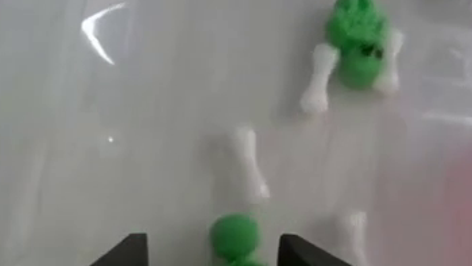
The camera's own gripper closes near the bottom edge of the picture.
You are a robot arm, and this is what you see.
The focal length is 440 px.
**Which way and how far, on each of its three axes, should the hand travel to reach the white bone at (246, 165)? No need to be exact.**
1 centimetre right, 1 centimetre up, 3 centimetres forward

